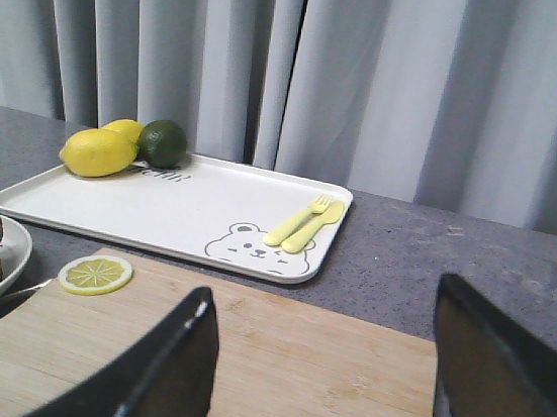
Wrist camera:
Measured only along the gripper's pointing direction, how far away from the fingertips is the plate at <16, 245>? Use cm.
30.7 centimetres.

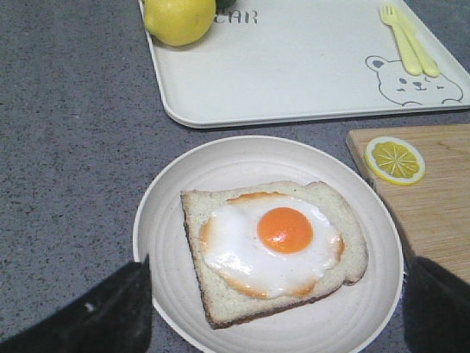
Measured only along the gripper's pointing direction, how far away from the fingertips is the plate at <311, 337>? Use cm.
14.2 centimetres.

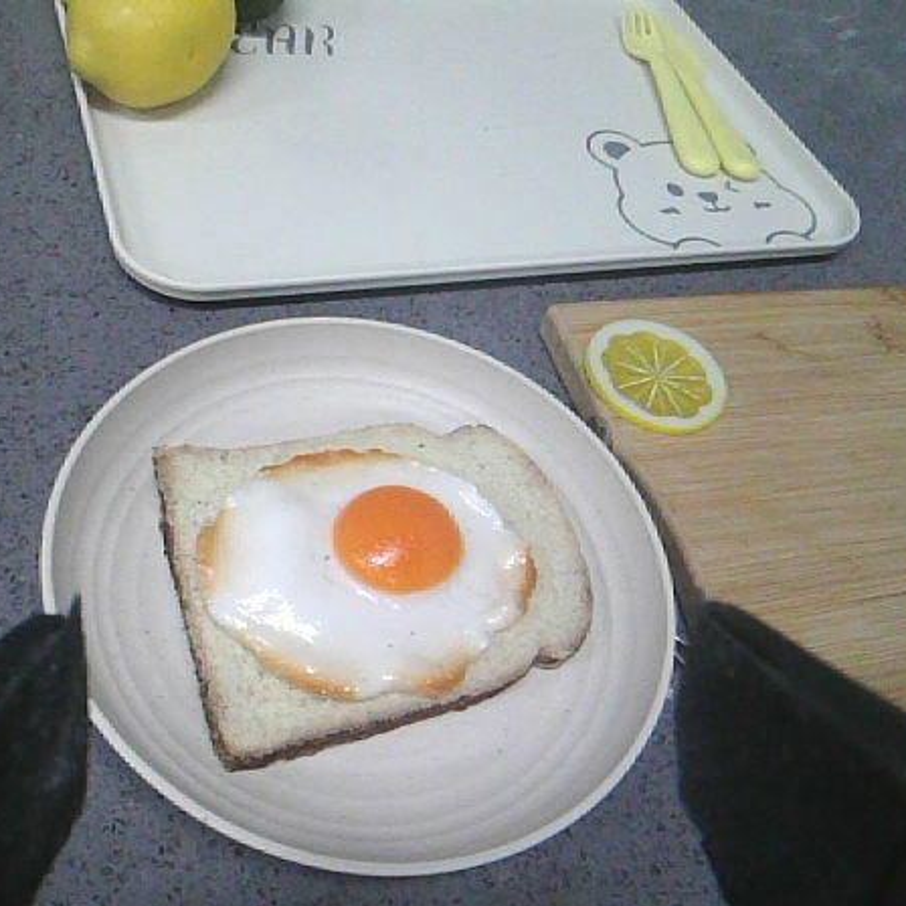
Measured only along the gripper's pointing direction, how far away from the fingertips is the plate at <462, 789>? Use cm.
14.2 centimetres.

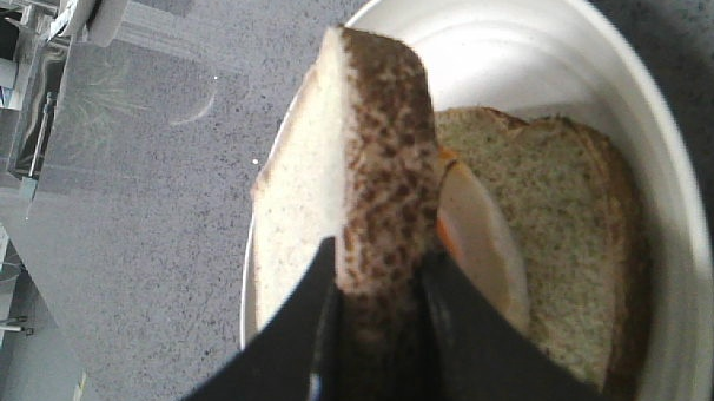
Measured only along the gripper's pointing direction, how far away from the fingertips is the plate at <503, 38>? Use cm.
8.4 centimetres.

